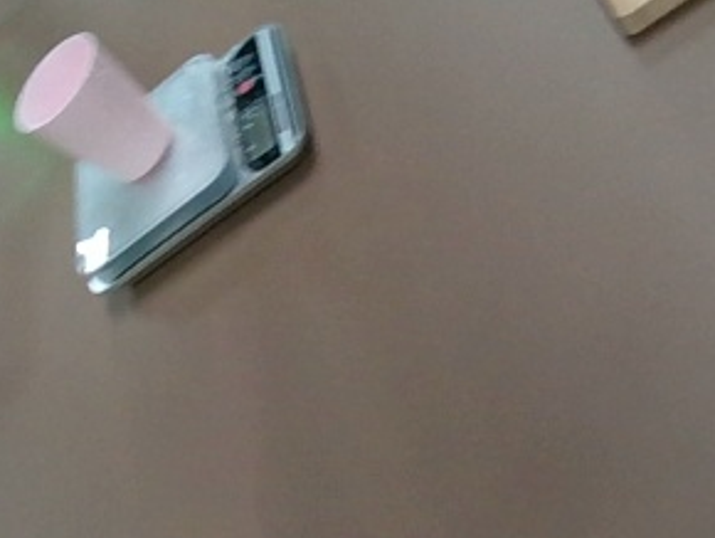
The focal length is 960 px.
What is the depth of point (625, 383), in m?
0.440
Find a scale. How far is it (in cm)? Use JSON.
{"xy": [235, 109], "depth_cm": 68.0}
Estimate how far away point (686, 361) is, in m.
0.426
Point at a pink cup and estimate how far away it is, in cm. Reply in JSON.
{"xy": [80, 102], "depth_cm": 61.4}
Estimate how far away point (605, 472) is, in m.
0.428
